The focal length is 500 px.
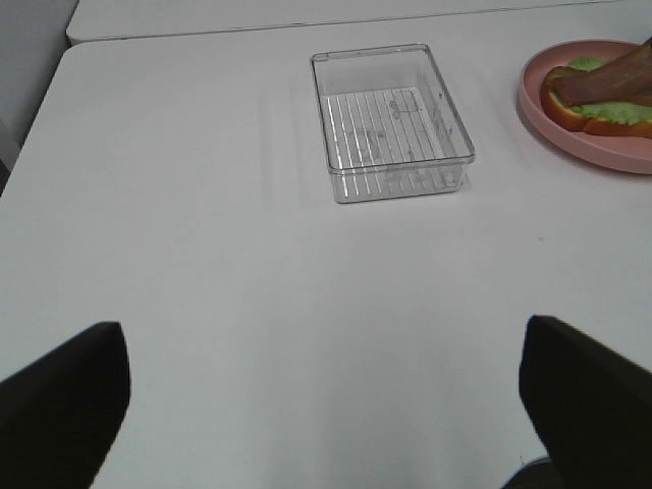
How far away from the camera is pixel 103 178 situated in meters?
0.513

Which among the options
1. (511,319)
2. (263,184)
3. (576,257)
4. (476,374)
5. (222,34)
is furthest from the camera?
(222,34)

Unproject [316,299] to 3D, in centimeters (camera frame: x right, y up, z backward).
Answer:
(-0.6, -6.3, -41.4)

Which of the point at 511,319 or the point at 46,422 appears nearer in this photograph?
the point at 46,422

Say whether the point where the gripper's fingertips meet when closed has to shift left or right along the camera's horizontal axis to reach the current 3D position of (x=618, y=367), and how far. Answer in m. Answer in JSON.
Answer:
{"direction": "right", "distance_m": 0.054}

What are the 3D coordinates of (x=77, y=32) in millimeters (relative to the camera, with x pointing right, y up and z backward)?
(-339, 262, -700)

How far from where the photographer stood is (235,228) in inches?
18.35

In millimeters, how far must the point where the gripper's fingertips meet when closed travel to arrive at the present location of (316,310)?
288

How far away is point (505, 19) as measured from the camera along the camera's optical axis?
0.689 metres

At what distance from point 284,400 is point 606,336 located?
0.246 m

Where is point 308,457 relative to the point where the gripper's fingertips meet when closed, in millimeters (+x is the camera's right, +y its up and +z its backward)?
(-10, -123, -212)

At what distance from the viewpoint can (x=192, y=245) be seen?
17.91 inches

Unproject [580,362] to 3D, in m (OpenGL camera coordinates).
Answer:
(0.049, -0.027, -0.097)

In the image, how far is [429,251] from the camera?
0.443 meters

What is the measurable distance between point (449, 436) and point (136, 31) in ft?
2.105

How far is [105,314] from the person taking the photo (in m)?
0.411

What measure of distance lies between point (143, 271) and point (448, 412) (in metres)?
0.273

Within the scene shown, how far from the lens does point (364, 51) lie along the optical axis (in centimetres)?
56.3

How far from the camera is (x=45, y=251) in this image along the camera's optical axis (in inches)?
17.90

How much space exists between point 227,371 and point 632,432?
32.6 cm

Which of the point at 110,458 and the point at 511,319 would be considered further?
the point at 511,319

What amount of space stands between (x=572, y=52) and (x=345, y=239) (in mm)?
373

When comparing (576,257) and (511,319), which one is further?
(576,257)

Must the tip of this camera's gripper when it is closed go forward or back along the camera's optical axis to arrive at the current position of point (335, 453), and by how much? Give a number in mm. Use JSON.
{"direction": "forward", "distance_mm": 214}

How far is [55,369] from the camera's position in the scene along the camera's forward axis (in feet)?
0.304

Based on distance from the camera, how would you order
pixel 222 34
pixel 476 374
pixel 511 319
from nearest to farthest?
1. pixel 476 374
2. pixel 511 319
3. pixel 222 34

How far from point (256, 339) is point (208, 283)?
0.229ft
